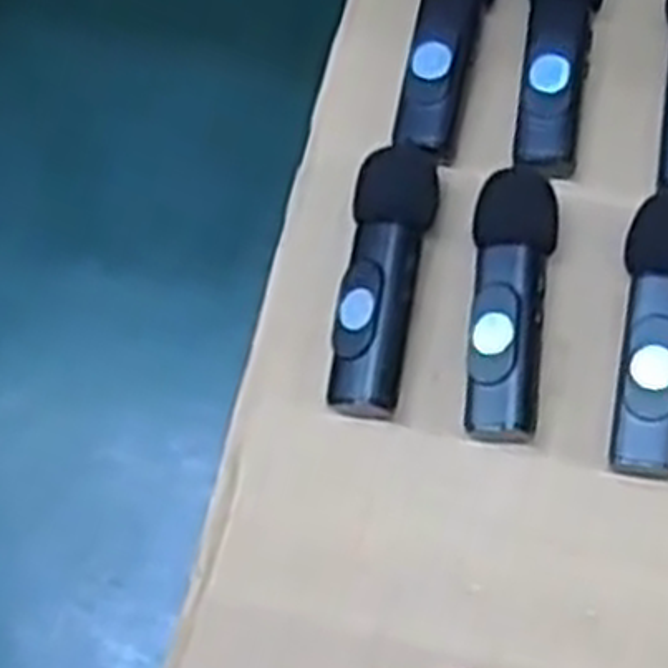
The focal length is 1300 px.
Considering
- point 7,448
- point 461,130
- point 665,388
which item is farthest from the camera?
point 7,448

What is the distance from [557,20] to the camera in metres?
0.31

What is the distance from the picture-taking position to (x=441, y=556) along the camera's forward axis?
293 millimetres

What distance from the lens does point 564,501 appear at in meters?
0.29

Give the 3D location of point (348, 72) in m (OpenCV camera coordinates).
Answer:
(0.004, -0.068, 0.336)

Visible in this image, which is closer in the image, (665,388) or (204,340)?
(665,388)

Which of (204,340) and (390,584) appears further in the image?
(204,340)

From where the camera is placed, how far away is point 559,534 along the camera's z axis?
290 mm

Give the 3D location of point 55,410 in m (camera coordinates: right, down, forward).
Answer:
(-0.074, 0.020, 0.360)

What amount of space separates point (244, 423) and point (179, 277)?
0.06 metres

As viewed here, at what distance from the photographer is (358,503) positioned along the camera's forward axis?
0.982 ft

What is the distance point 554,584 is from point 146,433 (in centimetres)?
12.4

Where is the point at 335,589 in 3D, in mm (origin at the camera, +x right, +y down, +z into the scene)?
(1, 57, 294)

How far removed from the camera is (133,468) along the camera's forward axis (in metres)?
0.36

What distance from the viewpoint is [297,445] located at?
0.31 metres

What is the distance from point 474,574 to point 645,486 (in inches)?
1.71

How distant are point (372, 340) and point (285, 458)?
0.115 ft

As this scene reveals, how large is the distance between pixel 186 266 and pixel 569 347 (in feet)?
0.37

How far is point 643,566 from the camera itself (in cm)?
28.4

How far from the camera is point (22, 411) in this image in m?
0.36

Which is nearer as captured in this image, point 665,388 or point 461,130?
point 665,388

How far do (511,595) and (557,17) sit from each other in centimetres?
14.1

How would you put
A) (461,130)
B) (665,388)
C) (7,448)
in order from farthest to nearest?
(7,448) > (461,130) > (665,388)
